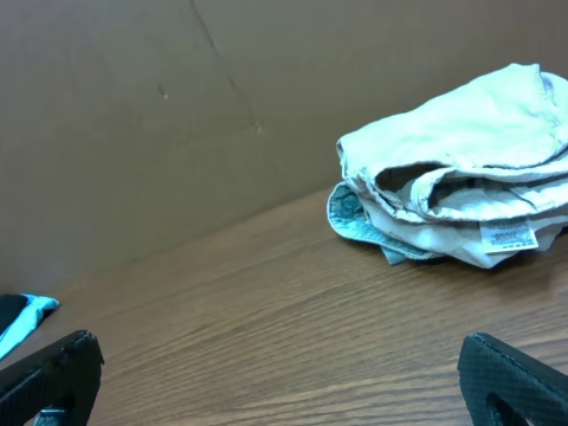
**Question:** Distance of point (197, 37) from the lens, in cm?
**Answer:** 53.1 cm

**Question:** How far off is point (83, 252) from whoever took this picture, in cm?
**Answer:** 72.4 cm

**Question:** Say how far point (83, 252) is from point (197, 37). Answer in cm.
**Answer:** 45.6 cm

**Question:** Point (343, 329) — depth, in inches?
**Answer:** 13.9 in

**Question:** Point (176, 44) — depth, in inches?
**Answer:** 21.1 in

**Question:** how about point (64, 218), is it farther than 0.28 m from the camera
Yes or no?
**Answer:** Yes

